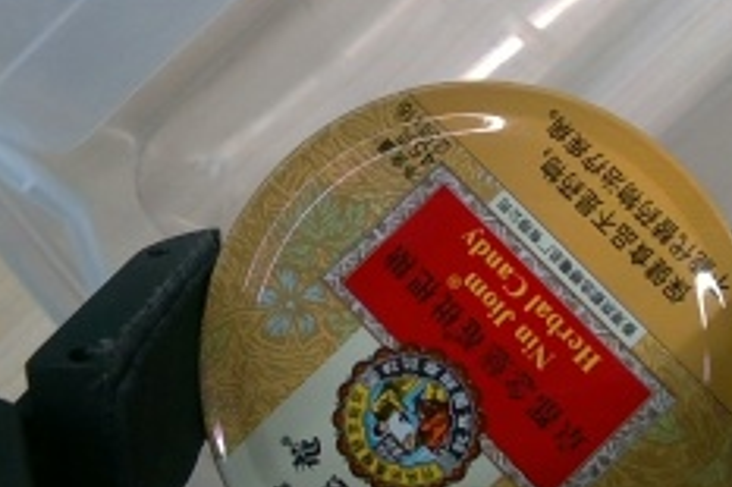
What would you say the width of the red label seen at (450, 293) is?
~14 mm
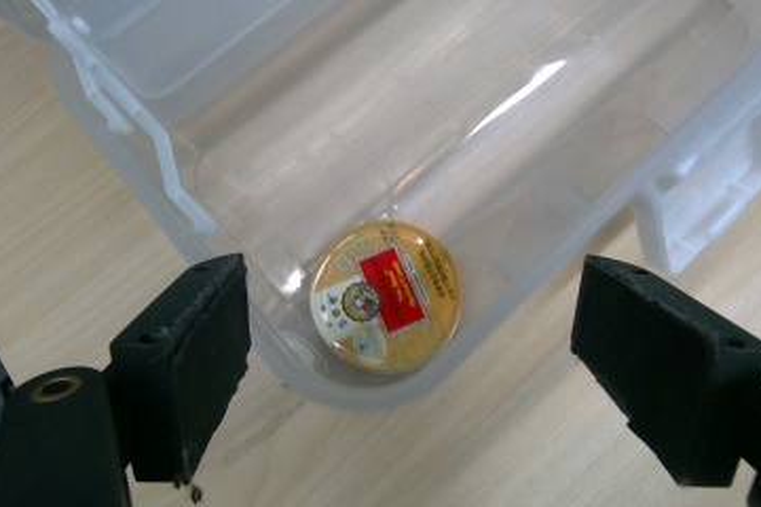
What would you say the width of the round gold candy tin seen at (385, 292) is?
~68 mm
